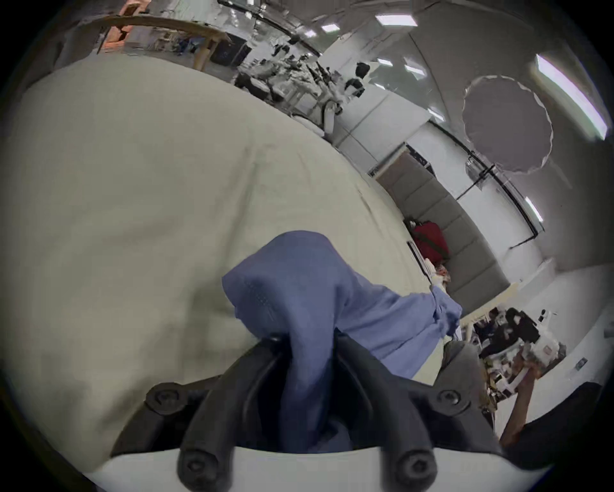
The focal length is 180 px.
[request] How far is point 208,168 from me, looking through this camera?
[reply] I'd say 174mm.
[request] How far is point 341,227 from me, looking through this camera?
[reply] I'd say 308mm.
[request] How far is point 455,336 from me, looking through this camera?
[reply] I'd say 515mm.
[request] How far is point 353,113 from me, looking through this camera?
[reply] I'd say 2961mm.
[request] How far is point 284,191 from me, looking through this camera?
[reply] I'd say 254mm.
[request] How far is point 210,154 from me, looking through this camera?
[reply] I'd say 191mm.
